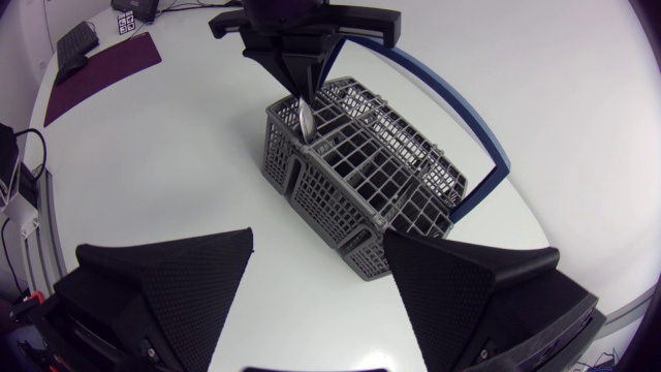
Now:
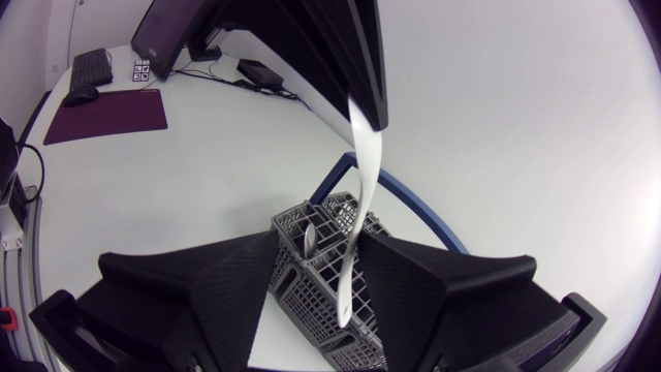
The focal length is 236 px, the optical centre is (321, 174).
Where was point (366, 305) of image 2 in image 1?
[379, 191]
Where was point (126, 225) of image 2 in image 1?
[132, 162]
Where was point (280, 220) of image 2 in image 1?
[276, 110]
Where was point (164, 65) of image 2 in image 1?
[148, 9]
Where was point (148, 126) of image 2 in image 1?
[141, 66]
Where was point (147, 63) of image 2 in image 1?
[130, 13]
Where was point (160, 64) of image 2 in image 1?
[144, 10]
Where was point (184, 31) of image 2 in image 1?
out of view
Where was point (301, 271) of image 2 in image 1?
[305, 160]
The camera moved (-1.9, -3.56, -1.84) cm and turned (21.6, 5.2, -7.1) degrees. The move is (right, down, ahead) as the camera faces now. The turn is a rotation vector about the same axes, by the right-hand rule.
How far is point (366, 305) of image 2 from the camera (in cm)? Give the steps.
In image 1: (379, 191)
Lens distortion: too large to triangulate
Depth ≈ 21.0 cm
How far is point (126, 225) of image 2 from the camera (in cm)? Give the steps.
In image 1: (132, 162)
Lens distortion: too large to triangulate
Depth ≈ 25.8 cm
